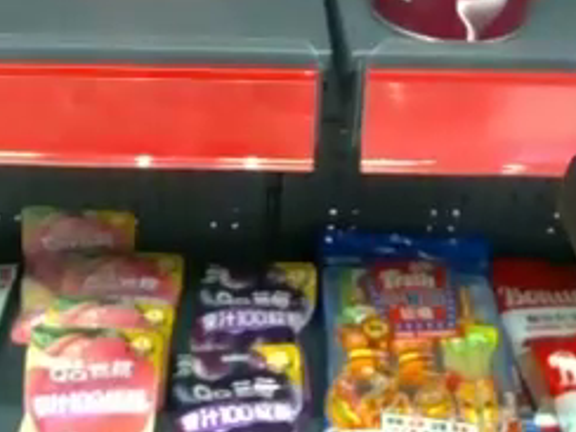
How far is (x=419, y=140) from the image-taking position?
1.005 ft

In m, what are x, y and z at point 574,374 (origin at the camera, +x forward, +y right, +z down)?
(0.659, 0.231, 0.129)

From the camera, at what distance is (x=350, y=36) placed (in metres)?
0.32

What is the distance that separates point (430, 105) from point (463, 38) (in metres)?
0.03

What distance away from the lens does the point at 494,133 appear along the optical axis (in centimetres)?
30.6

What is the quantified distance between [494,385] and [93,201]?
0.40m

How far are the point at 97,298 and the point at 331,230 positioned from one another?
0.23 metres

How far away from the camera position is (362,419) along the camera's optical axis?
2.028 feet

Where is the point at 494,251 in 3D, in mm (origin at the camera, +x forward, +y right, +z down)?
(787, 199, 35)

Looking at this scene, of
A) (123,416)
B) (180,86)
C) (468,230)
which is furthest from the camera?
(468,230)

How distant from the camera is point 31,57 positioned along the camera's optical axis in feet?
0.95

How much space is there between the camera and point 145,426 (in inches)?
23.74

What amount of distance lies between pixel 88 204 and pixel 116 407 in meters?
0.22

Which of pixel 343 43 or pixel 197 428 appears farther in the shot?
pixel 197 428

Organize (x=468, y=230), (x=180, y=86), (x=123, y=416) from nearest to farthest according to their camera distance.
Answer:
(x=180, y=86)
(x=123, y=416)
(x=468, y=230)

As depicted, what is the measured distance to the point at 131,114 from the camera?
294mm

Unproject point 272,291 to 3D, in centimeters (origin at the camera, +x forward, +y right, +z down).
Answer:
(70.9, -1.7, 6.9)

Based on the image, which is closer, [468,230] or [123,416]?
[123,416]

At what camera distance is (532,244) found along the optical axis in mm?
791

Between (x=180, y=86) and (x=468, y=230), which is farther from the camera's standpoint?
(x=468, y=230)

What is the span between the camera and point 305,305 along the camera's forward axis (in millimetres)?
699

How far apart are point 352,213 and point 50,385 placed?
32.5cm

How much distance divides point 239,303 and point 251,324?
0.081 feet
